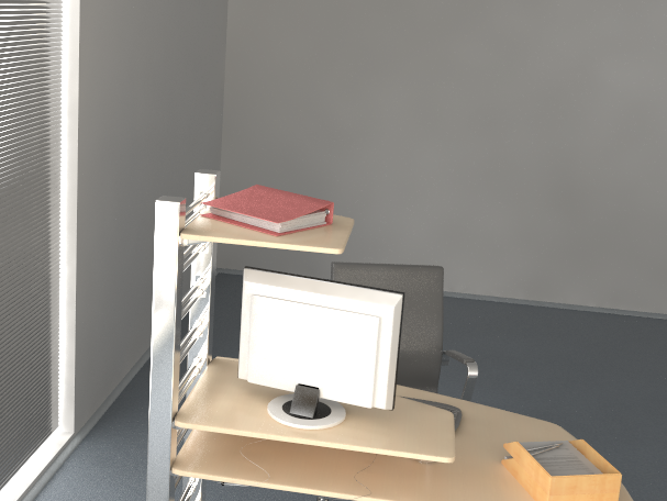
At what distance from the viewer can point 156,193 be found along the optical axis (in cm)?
568

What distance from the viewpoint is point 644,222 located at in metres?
7.20

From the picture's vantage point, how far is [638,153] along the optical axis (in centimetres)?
709

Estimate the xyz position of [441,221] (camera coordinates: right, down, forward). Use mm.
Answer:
(797, -219, 7352)

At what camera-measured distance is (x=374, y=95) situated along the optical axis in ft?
23.5

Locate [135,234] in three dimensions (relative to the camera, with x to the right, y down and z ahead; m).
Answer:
(-1.09, -0.09, 5.33)

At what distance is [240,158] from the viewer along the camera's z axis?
739 cm

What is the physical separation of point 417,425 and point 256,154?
180 inches

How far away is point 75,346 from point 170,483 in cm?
170

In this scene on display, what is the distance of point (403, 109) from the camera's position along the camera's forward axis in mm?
7173

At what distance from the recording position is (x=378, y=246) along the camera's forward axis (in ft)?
24.4

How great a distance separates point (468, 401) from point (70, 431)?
2.03 m

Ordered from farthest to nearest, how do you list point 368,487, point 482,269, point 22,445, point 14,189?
point 482,269
point 22,445
point 14,189
point 368,487

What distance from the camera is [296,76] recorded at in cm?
720

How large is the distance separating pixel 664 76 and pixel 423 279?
3558 mm

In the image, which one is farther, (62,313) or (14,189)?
(62,313)

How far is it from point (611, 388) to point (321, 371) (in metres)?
3.36

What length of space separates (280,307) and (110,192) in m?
2.08

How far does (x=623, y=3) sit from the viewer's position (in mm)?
6843

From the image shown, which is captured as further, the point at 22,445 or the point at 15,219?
the point at 22,445

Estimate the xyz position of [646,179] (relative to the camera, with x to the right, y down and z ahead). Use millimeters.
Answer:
(2217, -509, 7126)

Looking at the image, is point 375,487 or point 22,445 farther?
point 22,445

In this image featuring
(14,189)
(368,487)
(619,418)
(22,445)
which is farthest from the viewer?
(619,418)
